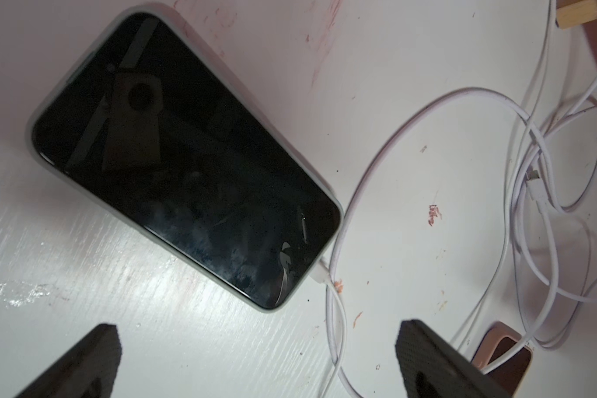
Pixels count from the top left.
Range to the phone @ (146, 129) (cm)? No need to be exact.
It's roughly 13 cm from the lens.
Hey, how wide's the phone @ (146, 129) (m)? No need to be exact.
Around 0.07 m across.
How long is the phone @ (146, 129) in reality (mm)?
It's about 145 mm long.
